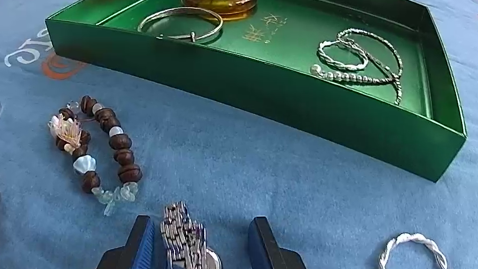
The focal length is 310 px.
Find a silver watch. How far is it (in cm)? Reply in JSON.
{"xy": [191, 260], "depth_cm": 10.6}
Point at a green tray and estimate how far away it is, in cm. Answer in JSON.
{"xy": [243, 89], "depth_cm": 16.2}
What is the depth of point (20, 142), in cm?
17.1
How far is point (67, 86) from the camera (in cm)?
20.4
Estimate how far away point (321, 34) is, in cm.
23.4
